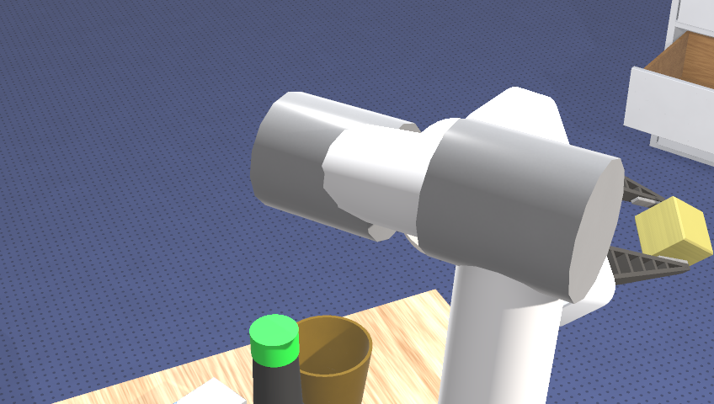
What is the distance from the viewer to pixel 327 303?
2389 mm

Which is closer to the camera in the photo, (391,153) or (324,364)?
(391,153)

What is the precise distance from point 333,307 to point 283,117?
1878 millimetres

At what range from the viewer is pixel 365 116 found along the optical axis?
20.14 inches

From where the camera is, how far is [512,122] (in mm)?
629

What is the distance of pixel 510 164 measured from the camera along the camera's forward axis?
16.23 inches

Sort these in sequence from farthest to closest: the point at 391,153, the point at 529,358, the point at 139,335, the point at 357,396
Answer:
the point at 139,335 → the point at 357,396 → the point at 391,153 → the point at 529,358

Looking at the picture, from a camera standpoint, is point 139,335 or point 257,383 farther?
point 139,335

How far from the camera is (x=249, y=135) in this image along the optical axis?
295.2 cm

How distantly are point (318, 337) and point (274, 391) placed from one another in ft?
1.153

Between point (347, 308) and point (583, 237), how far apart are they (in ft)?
6.505

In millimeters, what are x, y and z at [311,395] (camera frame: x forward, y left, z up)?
(1023, 39, -168)

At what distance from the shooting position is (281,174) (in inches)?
20.19

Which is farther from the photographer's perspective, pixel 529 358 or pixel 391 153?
pixel 391 153

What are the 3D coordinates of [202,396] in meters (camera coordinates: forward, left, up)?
(1.054, 0.138, -0.175)

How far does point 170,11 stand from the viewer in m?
3.572

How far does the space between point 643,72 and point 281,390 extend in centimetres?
196.3

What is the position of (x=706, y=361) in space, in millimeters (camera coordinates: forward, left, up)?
(2237, -663, -303)

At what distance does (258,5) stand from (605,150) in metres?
1.254

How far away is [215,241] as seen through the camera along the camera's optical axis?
2.571 m

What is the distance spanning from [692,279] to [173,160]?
48.88 inches

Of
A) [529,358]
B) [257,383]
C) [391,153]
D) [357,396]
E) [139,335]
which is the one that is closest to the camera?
[529,358]

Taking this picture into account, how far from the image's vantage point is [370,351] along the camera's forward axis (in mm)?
1031
